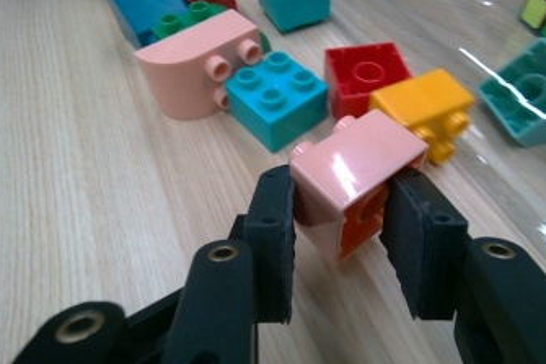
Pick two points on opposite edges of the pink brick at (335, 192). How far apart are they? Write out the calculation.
Physical size ~ 3.9 cm
Opposite edges: (307, 235), (387, 114)
Size in pixels = sqrt((387 - 307)**2 + (235 - 114)**2) = 145 px
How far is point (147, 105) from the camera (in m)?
0.167
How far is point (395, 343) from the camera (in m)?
0.108
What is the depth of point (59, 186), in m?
0.141
